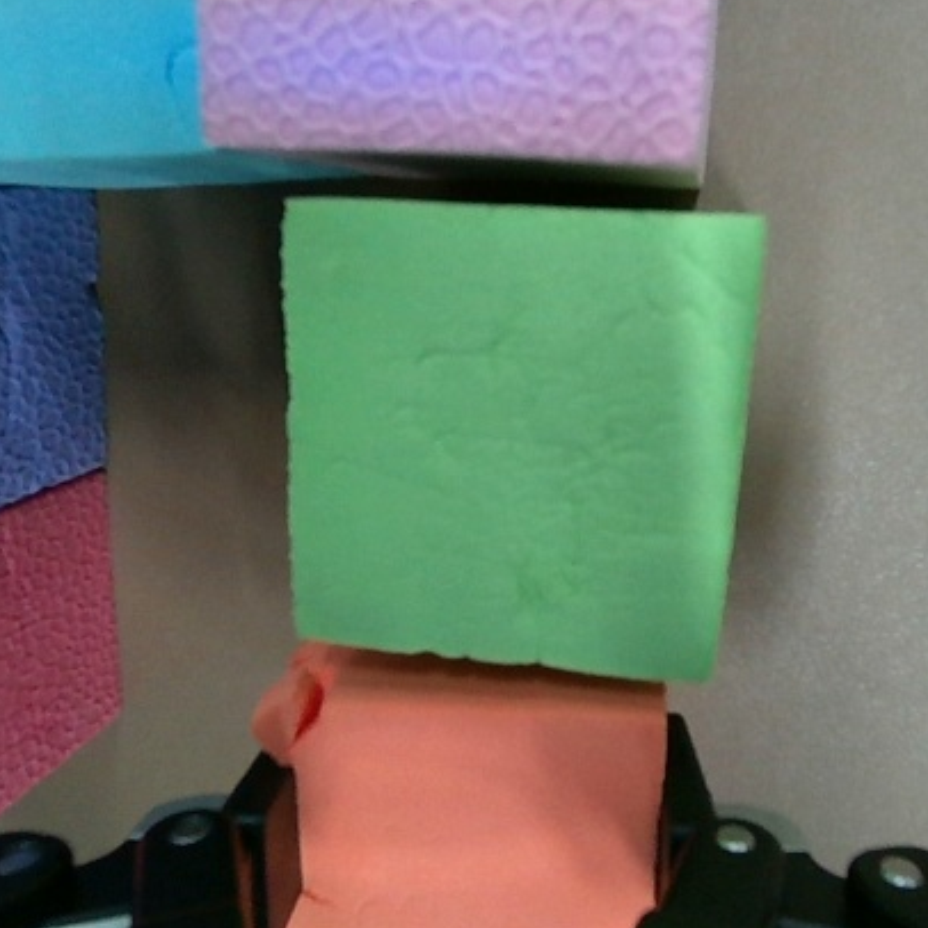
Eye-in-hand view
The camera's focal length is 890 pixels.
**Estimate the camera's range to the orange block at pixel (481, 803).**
approx. 12.7 cm

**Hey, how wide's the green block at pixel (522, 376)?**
approx. 5.8 cm

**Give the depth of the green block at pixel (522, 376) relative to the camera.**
approx. 11.1 cm

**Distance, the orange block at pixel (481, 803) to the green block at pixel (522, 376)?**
approx. 6.3 cm

